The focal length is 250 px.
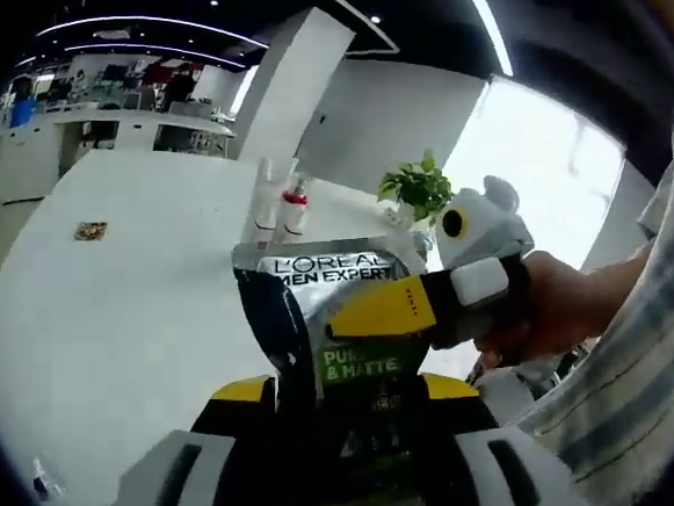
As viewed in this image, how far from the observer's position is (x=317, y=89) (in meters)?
2.44

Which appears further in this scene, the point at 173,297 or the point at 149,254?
the point at 149,254

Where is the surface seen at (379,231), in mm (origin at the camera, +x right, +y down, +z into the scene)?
(163, -82, 921)

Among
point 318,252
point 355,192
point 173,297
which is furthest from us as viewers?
point 355,192

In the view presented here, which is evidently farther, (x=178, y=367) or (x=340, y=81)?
(x=340, y=81)

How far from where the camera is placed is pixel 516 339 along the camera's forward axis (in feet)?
0.45

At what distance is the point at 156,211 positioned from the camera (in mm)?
400

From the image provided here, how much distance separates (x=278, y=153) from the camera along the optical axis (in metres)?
2.71

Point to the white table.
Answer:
(110, 309)

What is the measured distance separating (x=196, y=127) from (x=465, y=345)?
2.58 m

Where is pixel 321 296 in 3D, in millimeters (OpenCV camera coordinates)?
(-7, 20, 113)

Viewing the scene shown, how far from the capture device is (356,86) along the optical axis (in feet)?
9.30

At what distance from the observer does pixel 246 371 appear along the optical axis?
0.742 feet

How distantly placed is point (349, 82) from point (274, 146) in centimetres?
153.4

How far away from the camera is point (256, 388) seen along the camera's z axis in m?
0.09

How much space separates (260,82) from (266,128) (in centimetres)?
59.6

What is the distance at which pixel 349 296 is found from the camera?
0.379 feet

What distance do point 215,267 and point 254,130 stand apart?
8.293 feet
